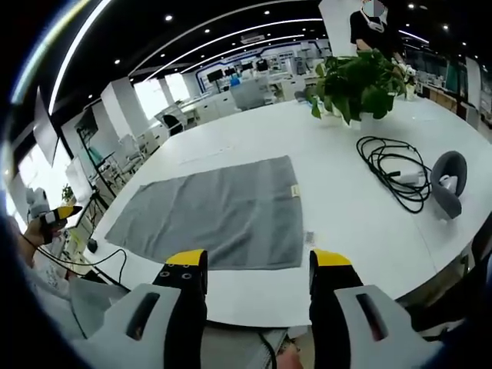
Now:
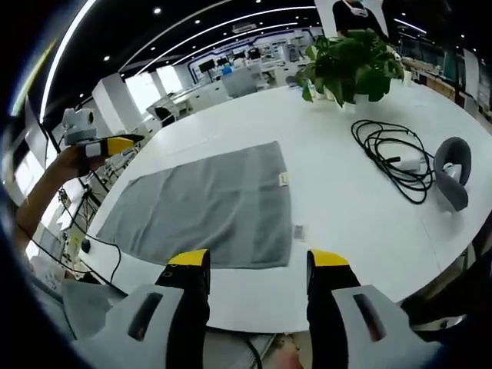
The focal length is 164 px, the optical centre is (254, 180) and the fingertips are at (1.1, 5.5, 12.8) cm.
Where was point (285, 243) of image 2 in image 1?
[297, 247]
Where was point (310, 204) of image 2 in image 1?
[320, 214]
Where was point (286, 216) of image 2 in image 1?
[298, 223]
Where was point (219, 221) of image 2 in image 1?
[236, 228]
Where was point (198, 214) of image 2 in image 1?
[215, 221]
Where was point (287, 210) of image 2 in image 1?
[300, 218]
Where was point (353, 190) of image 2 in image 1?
[357, 201]
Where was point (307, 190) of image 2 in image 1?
[317, 201]
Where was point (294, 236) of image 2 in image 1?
[305, 241]
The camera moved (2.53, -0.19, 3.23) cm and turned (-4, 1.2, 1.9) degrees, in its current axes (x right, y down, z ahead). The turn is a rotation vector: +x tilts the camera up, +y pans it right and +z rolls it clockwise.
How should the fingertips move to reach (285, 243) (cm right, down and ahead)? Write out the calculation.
In image 1: (297, 247)
Lens distortion: too large to triangulate
Depth ~ 24.0 cm
Right of the camera ~ 4.8 cm
Down from the camera ~ 9.9 cm
Offset = (right, down, depth) - fingertips = (4.8, 9.9, 24.0) - (1.1, 5.5, 12.8) = (3.7, 4.4, 11.2) cm
Is that point where the fingertips would close? no
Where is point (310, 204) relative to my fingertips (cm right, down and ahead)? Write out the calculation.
In image 1: (320, 214)
Lens distortion: small
Corrected for the turn = (320, 214) rotated by (4, -1.2, -1.9) degrees = (316, 200)
Shift in x = 316 - 310 = 6 px, too small to triangulate
Depth ~ 27.7 cm
Right of the camera ~ 10.0 cm
Down from the camera ~ 4.3 cm
Offset = (right, down, depth) - fingertips = (10.0, 4.3, 27.7) - (1.1, 5.5, 12.8) = (8.9, -1.2, 14.9) cm
Is that point where the fingertips would close? no
